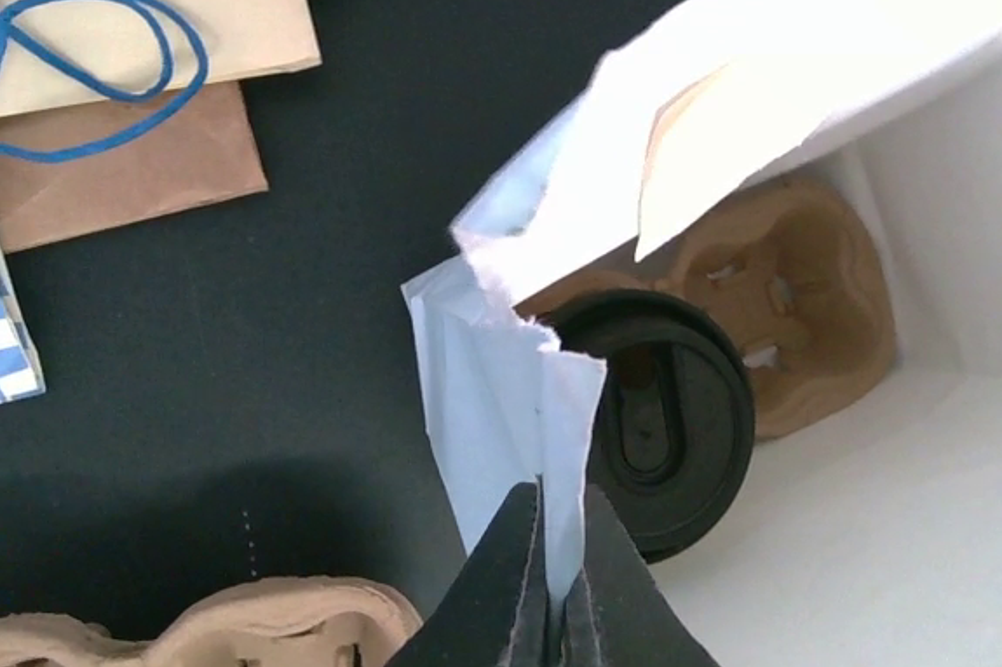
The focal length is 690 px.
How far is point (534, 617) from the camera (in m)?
0.062
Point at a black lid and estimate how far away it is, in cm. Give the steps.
Pixel: (677, 417)
Opposite edges: (633, 289), (696, 541)
Size in the image = √((696 - 633)² + (541 - 289)²) = 260 px
Physical size ≈ 8.5 cm
Distance = focal length · physical size / size in the image = 690 · 8.5 / 260 = 22.6 cm
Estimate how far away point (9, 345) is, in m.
0.272
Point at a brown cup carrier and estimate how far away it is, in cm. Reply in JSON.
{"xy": [312, 646], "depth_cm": 29.3}
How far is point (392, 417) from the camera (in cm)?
31.8
